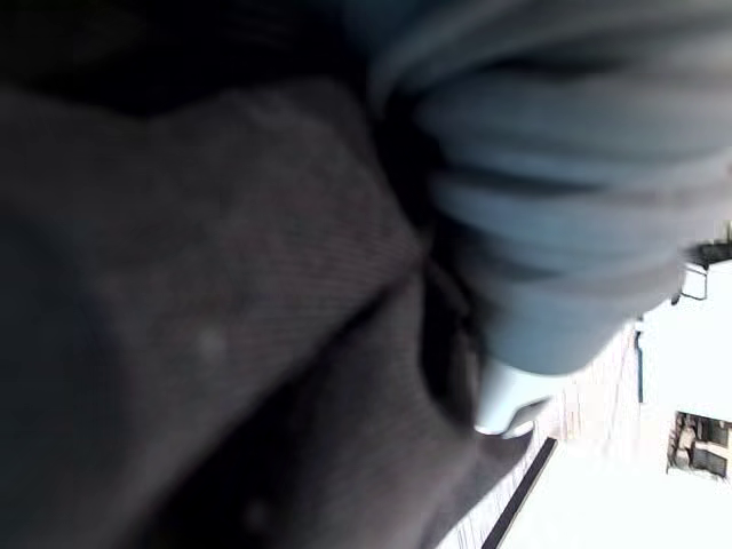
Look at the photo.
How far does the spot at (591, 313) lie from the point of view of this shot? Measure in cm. Its depth is about 7.4 cm.
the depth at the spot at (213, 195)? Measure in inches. Its depth is about 2.5 in.
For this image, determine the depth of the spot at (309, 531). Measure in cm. Looks like 6.9 cm.
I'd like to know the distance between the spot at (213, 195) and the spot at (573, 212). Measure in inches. My estimate is 2.6 in.
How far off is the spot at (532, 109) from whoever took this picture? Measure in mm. That's 58 mm.
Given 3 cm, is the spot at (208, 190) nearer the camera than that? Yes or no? No
